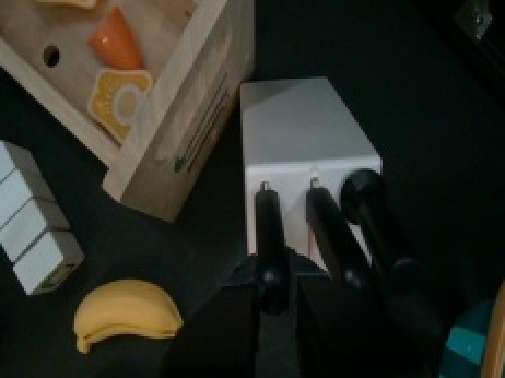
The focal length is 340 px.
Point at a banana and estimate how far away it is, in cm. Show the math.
Position in the image: (141, 309)
Edges: (74, 322), (173, 302)
Span in pixels = sqrt((173 - 74)^2 + (322 - 302)^2) = 101 px
Real span ≈ 8.1 cm
Depth = focal length * real span / span in pixels = 340 * 8.1 / 101 = 27.3 cm
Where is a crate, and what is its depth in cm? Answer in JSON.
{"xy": [195, 40], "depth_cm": 18.4}
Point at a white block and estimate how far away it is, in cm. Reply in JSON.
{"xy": [53, 256], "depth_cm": 26.9}
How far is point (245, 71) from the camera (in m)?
0.285
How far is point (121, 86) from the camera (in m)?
0.279
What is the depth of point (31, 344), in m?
0.300
